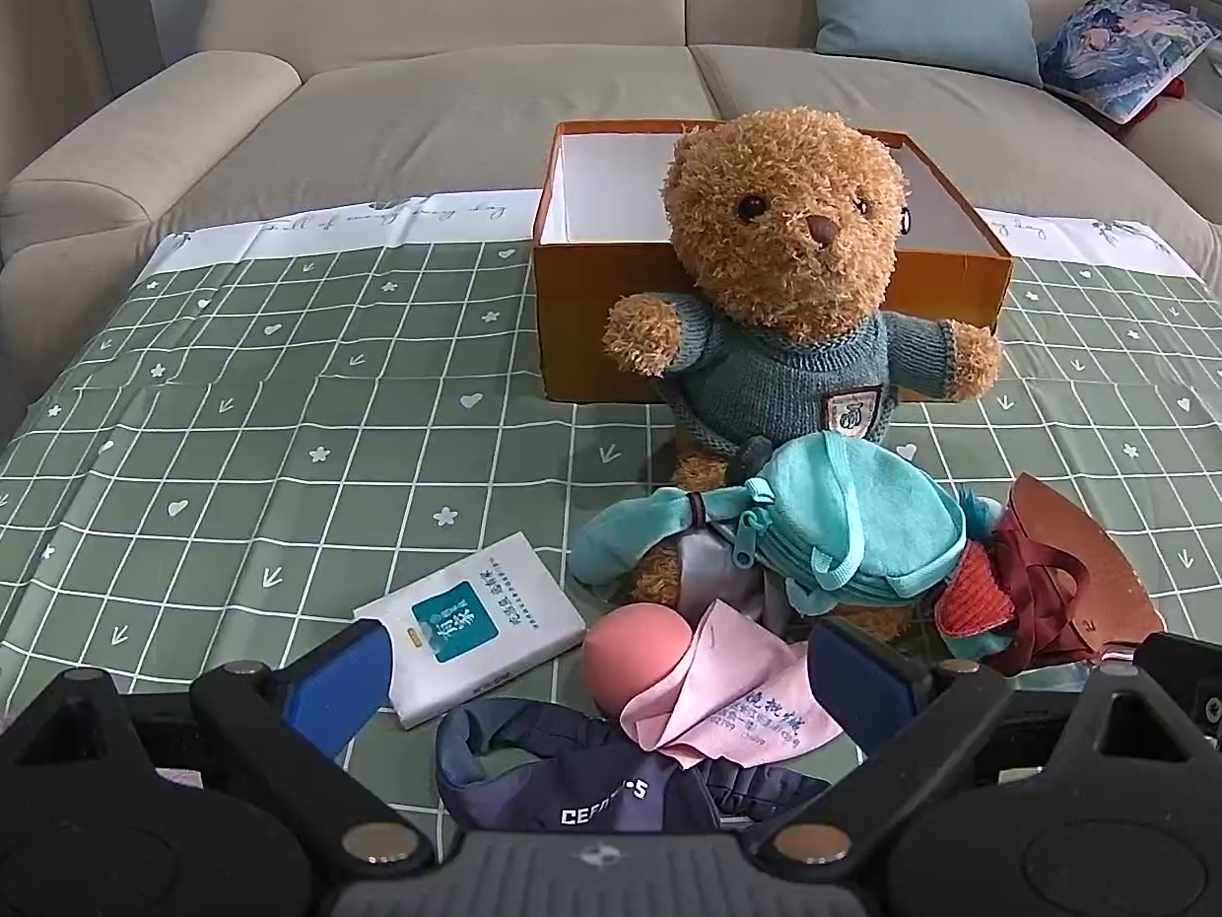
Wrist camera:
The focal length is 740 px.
Is a left pan the correct fix for the teal pouch being off-centre?
No

Sweeping a ruler's edge top-to-bottom across the picture, which object does it meet first, the teal pouch or the brown teddy bear?
The brown teddy bear

An instruction says 'move ___ from the teal pouch to reach the pink ball' in the camera's view. Which word would make it wrong, right or left?
Right

